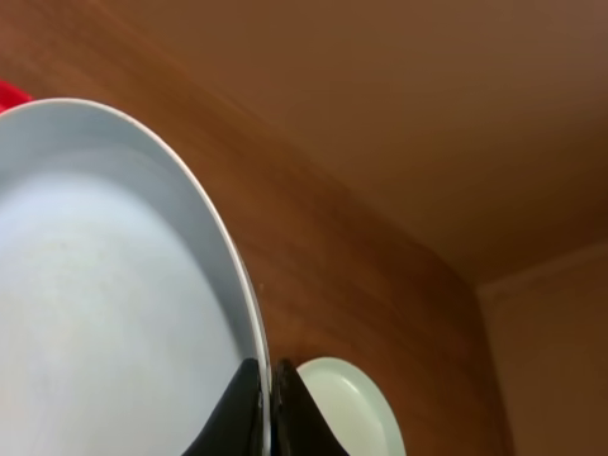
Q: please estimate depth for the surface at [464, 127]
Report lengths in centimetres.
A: About 61.8 cm.
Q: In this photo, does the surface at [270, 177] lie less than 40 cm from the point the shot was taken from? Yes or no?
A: No.
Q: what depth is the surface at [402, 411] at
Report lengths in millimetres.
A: Its depth is about 537 mm.
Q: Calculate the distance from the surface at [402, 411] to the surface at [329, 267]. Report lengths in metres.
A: My estimate is 0.203 m.
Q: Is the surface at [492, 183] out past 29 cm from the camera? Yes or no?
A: Yes.
